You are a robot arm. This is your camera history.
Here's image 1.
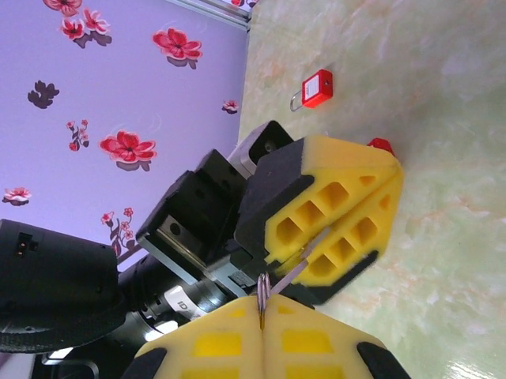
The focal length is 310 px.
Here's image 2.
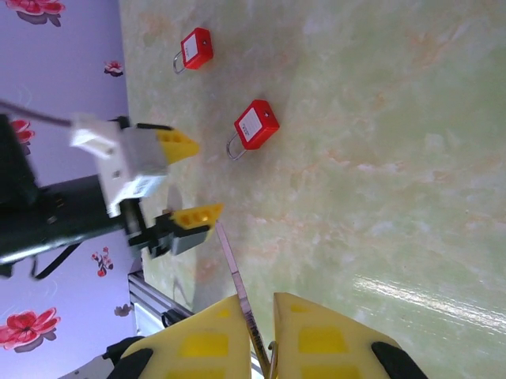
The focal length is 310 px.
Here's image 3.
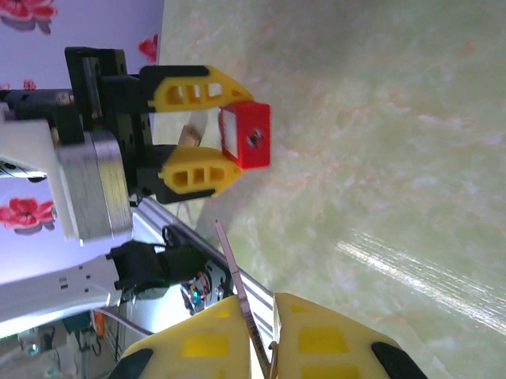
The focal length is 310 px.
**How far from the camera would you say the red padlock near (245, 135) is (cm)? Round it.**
18

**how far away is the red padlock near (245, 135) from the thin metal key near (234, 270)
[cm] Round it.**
11

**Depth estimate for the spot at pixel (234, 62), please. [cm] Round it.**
45

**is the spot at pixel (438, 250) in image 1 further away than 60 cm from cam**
Nope

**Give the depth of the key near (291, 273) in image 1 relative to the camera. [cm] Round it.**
12

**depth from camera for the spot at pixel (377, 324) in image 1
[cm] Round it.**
32

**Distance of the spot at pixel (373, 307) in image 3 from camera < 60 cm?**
Yep

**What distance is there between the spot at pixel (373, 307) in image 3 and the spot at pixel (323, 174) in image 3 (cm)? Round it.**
15

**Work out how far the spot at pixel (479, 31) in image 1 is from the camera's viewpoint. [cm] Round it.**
27

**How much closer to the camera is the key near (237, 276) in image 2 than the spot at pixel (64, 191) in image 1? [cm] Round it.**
55

